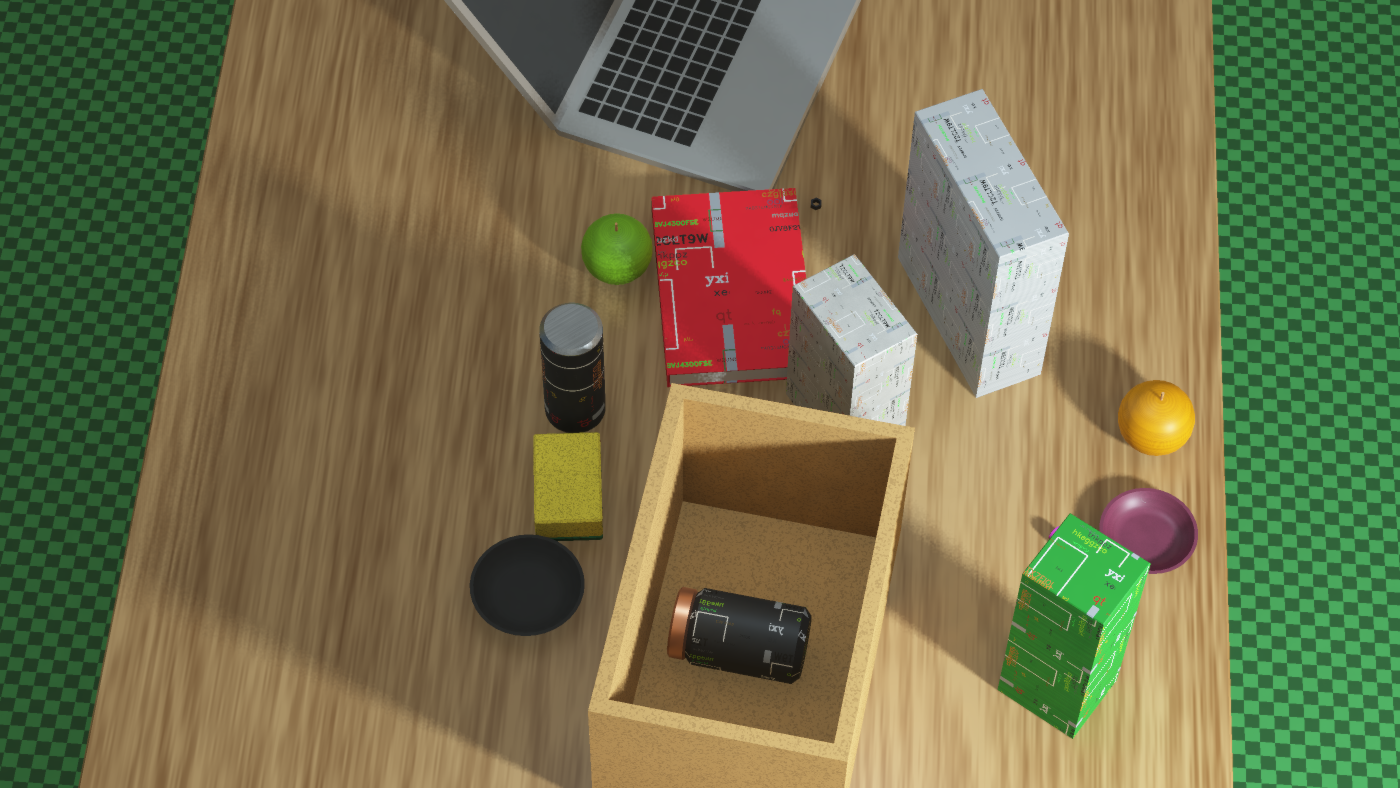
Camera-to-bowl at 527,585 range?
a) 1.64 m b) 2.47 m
b) 2.47 m
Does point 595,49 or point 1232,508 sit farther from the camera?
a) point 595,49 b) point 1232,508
b) point 1232,508
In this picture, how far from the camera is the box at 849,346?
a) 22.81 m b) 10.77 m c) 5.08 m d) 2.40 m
d) 2.40 m
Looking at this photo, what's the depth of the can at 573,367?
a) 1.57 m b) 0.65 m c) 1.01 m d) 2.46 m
d) 2.46 m
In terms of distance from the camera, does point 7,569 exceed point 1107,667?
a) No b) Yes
b) Yes
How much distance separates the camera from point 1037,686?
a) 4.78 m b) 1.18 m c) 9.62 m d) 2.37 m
d) 2.37 m
